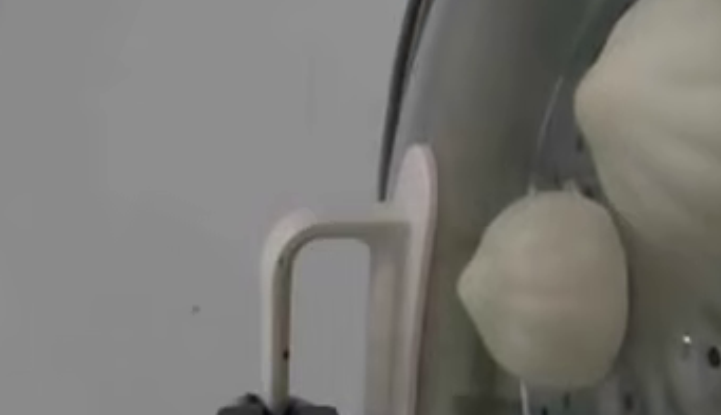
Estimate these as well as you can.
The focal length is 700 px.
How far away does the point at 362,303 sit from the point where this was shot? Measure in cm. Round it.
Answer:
53cm
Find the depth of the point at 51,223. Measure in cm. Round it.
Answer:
47cm
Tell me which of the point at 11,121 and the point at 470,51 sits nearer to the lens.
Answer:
the point at 470,51
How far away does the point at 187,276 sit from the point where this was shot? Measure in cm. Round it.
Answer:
50cm
